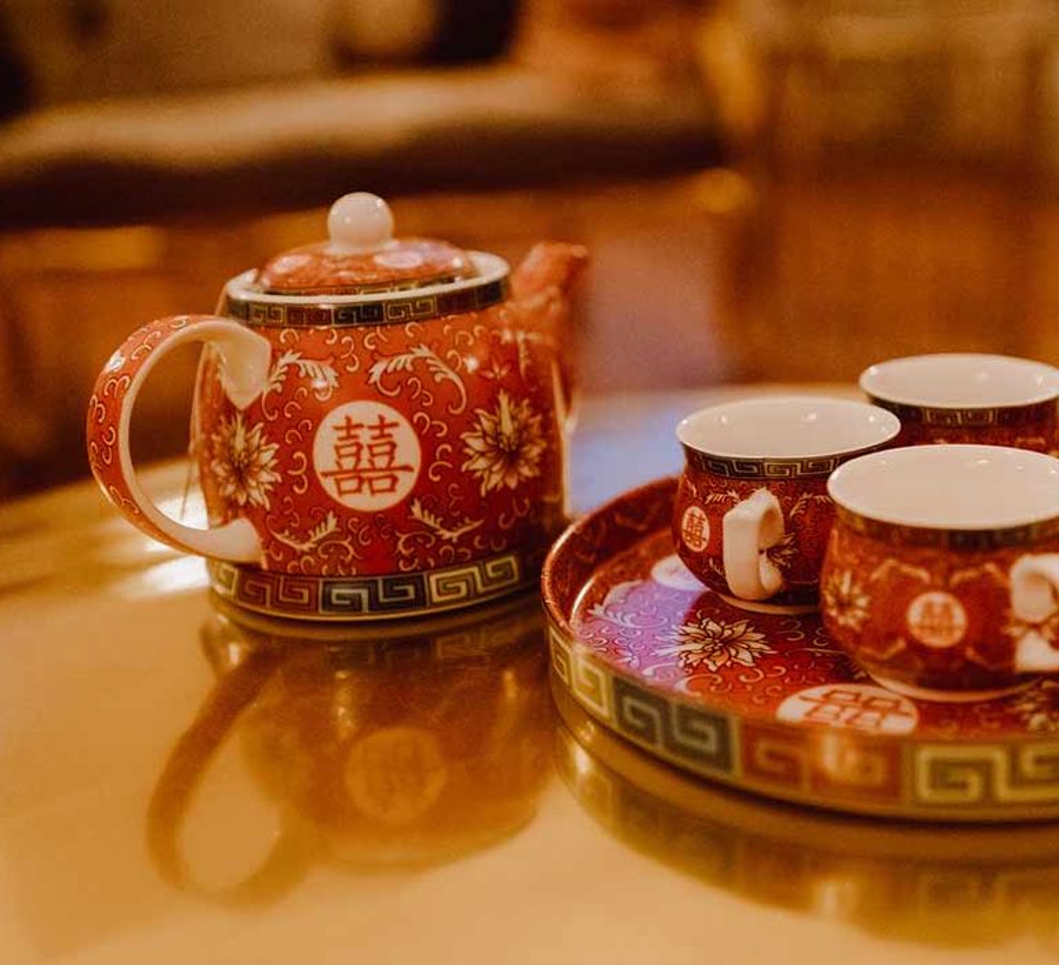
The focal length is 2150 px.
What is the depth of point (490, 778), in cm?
63.8
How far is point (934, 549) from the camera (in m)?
0.61
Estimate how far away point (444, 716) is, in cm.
67.5
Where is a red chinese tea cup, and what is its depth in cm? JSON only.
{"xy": [767, 494], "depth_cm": 67.1}
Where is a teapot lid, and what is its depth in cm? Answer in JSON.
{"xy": [364, 258], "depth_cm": 74.6}
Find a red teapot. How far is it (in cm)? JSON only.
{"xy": [364, 421], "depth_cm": 71.5}
